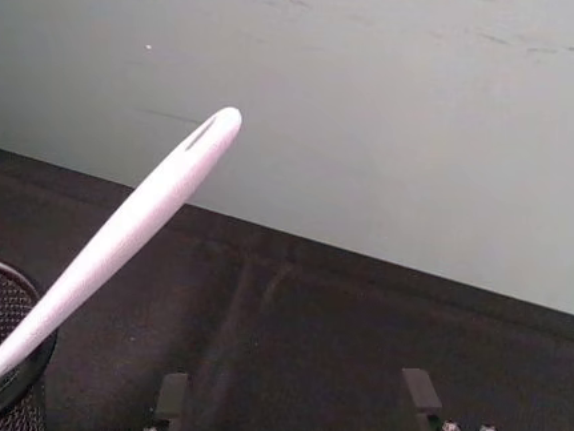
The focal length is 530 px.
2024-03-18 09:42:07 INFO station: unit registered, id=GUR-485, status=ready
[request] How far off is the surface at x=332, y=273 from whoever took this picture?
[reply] 0.383 m.
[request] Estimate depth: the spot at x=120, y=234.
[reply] 0.132 m.
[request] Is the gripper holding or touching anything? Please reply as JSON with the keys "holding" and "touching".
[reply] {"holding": null, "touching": null}
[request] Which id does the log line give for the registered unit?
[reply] GUR-485
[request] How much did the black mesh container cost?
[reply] I can't tell its price from the photo.
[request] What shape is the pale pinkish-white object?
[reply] It is long and slender, with a rounded end that has a narrow slot in it.
